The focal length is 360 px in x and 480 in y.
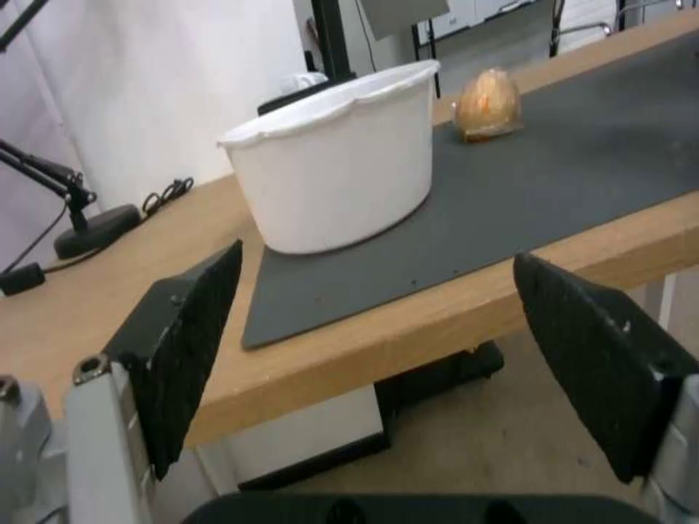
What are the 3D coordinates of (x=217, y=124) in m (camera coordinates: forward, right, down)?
(0.794, -0.297, -0.232)

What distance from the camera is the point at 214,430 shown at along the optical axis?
239 millimetres

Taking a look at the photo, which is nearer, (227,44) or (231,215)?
(231,215)

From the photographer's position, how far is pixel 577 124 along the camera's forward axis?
1.318ft

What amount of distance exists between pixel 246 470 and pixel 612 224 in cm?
117.5

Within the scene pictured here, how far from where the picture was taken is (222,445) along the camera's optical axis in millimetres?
1104

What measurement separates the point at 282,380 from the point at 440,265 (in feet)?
0.427

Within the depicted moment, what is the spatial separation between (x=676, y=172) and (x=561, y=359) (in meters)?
0.263

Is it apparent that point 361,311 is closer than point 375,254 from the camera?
Yes

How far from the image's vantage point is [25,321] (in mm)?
436

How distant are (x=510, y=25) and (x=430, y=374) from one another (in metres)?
2.577

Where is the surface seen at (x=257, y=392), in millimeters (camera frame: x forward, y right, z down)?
(233, -60, 65)

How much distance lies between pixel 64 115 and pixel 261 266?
70.9cm

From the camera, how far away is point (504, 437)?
41.87 inches

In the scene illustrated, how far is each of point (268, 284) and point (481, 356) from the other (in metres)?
1.095

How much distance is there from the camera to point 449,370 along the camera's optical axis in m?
1.250

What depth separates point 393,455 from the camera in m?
1.129

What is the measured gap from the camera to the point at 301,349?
0.795 feet

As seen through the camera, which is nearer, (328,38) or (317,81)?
(317,81)

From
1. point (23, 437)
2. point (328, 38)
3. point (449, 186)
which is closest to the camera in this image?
point (23, 437)

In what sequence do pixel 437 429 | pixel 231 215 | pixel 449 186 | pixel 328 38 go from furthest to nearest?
1. pixel 437 429
2. pixel 328 38
3. pixel 231 215
4. pixel 449 186

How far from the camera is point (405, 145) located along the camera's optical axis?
307 mm

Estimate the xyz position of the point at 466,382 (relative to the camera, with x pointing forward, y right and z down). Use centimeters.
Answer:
(124.7, 41.5, 32.0)
